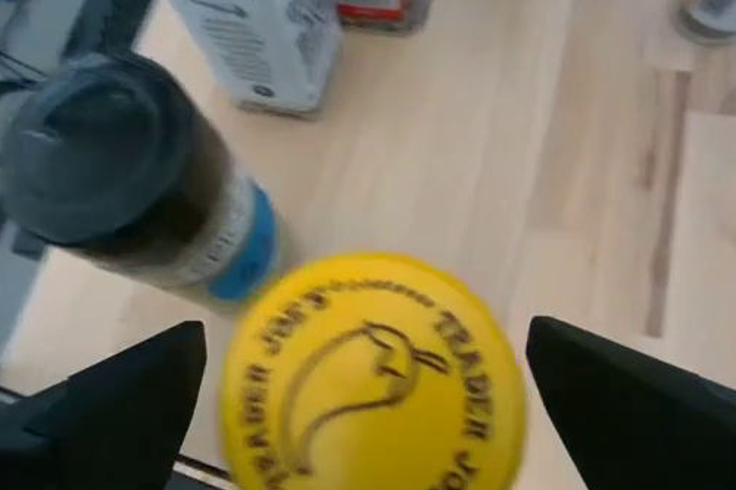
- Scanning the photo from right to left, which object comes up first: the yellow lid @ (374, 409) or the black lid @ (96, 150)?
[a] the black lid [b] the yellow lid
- [b] the yellow lid
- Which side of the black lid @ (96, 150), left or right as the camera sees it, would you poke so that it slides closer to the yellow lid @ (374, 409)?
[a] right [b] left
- [b] left
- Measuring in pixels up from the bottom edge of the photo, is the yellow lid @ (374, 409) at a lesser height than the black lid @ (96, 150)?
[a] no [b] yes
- [b] yes
